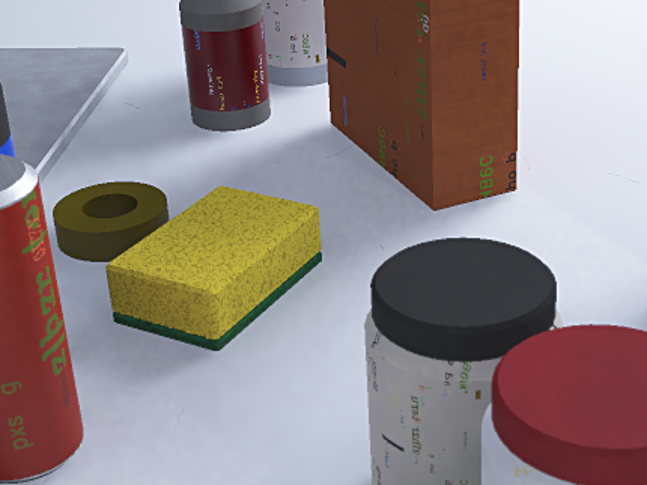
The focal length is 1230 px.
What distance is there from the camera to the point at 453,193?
73.5 cm

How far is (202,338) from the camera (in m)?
0.616

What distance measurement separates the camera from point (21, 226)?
48.4 cm

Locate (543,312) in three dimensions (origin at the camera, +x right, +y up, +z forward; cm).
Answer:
(8.0, -2.5, 44.3)

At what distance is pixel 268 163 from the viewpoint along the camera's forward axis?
2.654ft

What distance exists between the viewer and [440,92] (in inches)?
27.59

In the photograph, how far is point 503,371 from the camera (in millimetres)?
399

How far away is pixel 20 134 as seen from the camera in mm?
843

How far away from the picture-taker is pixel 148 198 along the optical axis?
729mm

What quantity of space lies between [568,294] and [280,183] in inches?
8.60

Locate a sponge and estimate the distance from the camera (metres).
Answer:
(214, 267), 0.620 metres

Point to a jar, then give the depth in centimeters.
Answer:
[601,461], 36.1 centimeters

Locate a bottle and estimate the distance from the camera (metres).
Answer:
(223, 42), 0.829 metres

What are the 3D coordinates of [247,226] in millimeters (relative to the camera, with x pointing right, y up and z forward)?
(-40, 8, 656)

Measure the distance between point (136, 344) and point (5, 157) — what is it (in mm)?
151
